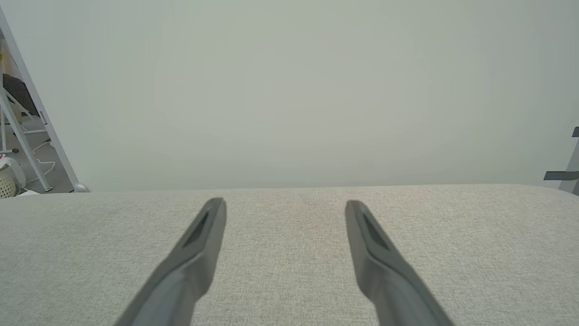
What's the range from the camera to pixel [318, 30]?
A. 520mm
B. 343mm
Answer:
A.
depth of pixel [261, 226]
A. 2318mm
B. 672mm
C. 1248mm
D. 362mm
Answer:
D.
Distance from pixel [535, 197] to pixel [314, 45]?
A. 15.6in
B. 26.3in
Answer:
A.
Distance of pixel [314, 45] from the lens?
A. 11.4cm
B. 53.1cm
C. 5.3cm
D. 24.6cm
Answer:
B.
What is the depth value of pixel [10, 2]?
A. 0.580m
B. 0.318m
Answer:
A.
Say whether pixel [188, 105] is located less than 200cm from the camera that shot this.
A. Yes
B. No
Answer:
A.
